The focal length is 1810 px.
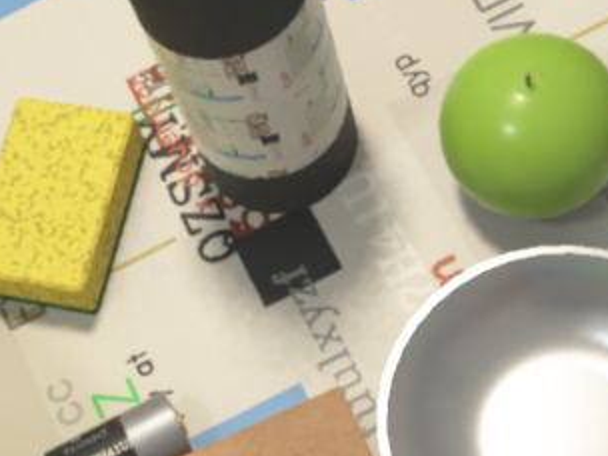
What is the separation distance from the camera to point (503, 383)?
81.1cm

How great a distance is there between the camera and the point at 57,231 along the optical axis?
2.773ft

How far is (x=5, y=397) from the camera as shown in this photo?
2.790 ft

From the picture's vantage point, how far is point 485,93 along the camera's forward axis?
0.793 m

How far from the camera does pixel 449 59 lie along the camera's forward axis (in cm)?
88.8

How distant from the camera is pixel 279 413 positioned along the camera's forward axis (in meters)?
0.799

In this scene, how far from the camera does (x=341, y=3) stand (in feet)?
2.985

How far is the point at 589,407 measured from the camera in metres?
0.801

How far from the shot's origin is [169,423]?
79.7 centimetres
